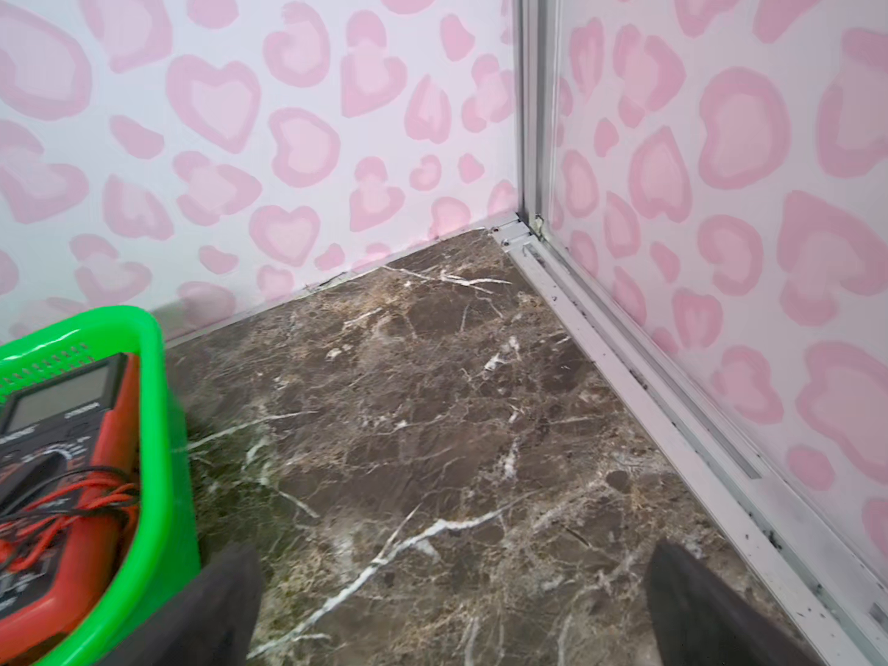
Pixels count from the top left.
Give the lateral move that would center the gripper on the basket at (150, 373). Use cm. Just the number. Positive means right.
-21.2
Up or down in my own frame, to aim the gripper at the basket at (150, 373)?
down
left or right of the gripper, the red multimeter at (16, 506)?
left
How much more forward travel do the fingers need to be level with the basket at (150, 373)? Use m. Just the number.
0.180
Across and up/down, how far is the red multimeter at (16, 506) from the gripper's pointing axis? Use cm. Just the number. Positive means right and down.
[-23.7, 8.8]
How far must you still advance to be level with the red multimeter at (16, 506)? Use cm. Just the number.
9.5
